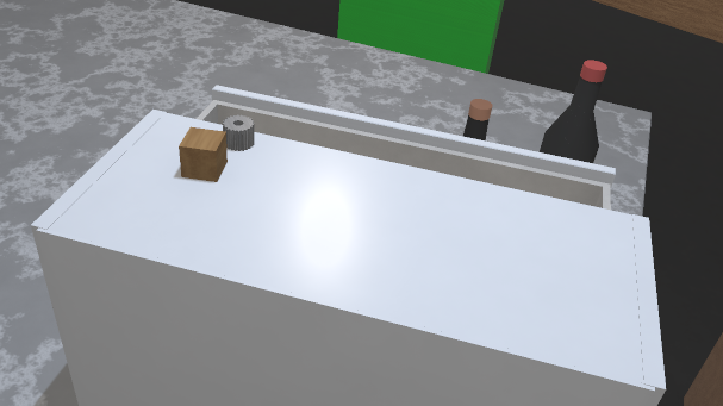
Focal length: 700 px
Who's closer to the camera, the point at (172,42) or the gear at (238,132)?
The gear at (238,132).
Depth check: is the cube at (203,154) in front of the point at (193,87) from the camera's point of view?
Yes.
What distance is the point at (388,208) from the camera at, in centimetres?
Roughly 63.3cm.
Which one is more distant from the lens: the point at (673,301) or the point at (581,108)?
The point at (673,301).
